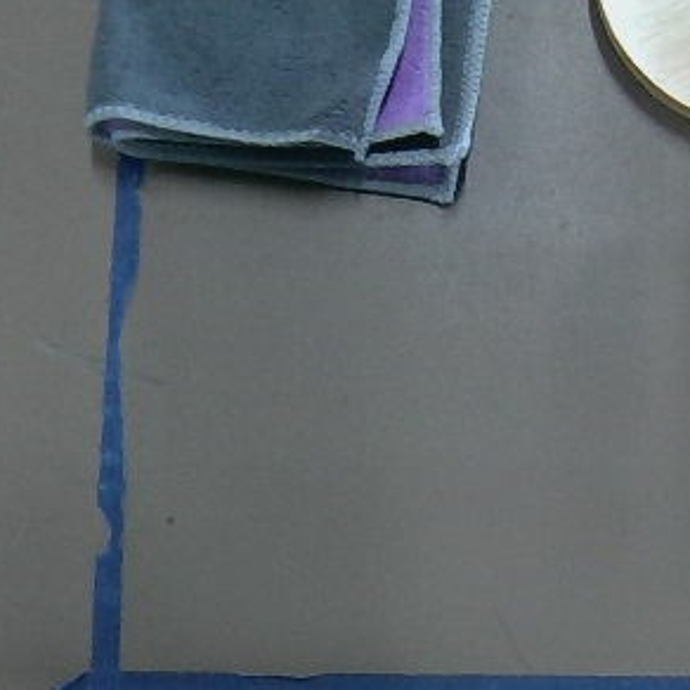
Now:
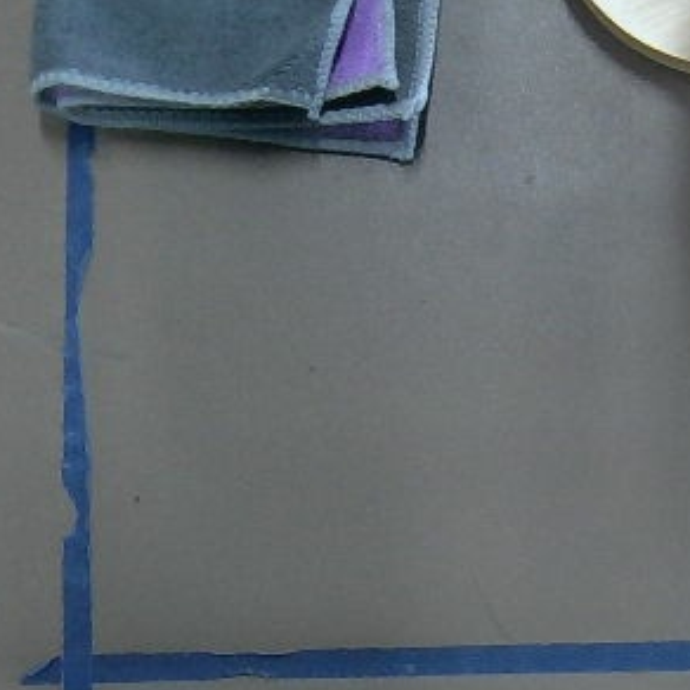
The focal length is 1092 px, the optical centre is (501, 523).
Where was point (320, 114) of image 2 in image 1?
[365, 156]
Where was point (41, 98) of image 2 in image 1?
[95, 130]
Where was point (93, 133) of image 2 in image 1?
[143, 165]
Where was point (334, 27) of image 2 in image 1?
[383, 74]
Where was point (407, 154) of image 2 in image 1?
[447, 198]
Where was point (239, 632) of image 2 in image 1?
[266, 654]
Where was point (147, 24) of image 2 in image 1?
[202, 63]
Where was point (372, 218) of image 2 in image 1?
[410, 257]
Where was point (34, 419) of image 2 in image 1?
[73, 439]
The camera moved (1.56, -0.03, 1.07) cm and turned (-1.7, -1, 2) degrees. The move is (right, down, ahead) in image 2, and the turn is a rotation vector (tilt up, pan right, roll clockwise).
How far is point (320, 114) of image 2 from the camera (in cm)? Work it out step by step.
In image 1: (365, 156)
Lens distortion: small
With the camera's turn undone = (365, 156) rotated by (1.7, 1, -2) degrees = (370, 125)
Disparity in x = 370 - 320 = 50 px
Pixels from centre = 370 - 501 = -131 px
Depth = (focal length * move right - pixels from centre * move ahead) / disparity = (1092 * 1.56 - (-131) * 1.07) / 50 = (1703.52 - (-140.17)) / 50 = 1843.69 / 50 = 36.9 cm
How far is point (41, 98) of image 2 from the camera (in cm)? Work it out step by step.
In image 1: (95, 130)
Lens distortion: small
With the camera's turn undone = (95, 130) rotated by (1.7, 1, -2) degrees = (98, 110)
Disparity in x = 98 - 41 = 57 px
Pixels from centre = 98 - 501 = -403 px
Depth = (focal length * move right - pixels from centre * move ahead) / disparity = (1092 * 1.56 - (-403) * 1.07) / 57 = (1703.52 - (-431.21)) / 57 = 2134.73 / 57 = 37.5 cm
